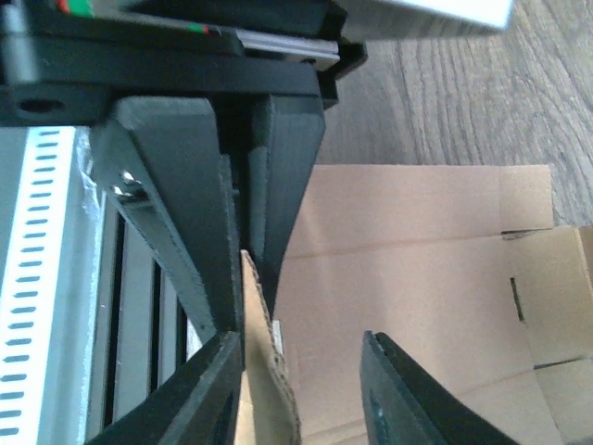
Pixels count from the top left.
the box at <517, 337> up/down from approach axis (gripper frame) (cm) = 10.6 down
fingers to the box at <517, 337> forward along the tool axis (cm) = 12.2
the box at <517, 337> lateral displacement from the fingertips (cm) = 15.1 to the right
